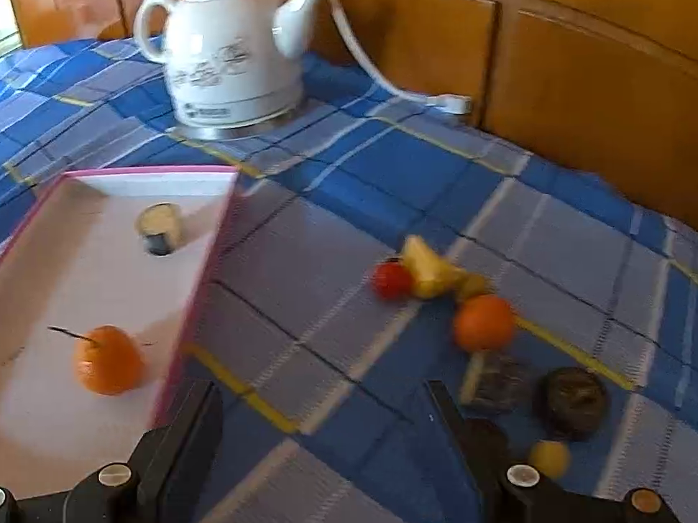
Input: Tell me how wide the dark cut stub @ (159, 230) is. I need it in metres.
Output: 0.034 metres.
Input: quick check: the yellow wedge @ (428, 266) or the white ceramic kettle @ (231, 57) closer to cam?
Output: The yellow wedge.
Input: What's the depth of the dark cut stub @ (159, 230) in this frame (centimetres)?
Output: 31.4 centimetres.
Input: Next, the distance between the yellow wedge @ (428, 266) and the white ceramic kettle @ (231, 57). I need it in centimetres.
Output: 27.2 centimetres.
